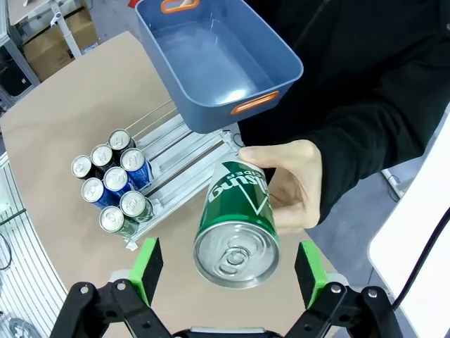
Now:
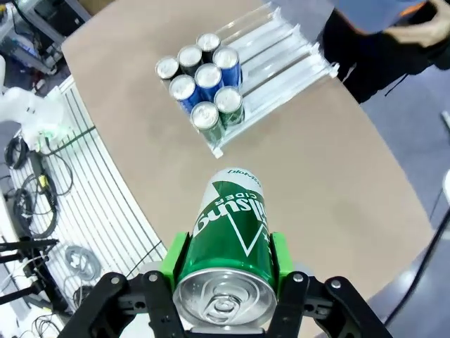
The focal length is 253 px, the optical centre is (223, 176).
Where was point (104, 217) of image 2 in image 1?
[40, 294]
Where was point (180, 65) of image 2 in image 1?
[93, 164]
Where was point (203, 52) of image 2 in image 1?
[114, 151]
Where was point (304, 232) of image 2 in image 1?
[219, 316]
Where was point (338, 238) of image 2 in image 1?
[255, 320]
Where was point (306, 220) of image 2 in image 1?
[220, 305]
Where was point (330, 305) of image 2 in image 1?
on the gripper
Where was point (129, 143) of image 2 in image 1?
[55, 231]
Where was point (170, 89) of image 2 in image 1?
[82, 190]
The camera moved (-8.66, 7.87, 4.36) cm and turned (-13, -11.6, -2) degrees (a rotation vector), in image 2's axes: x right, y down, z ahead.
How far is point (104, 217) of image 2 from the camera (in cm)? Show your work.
Match in image 1: (40, 294)
Lens distortion: too large to triangulate
Depth by eye ~ 74.7 cm
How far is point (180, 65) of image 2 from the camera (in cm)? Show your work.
Match in image 1: (93, 164)
Lens distortion: too large to triangulate
Depth by eye ~ 49.3 cm
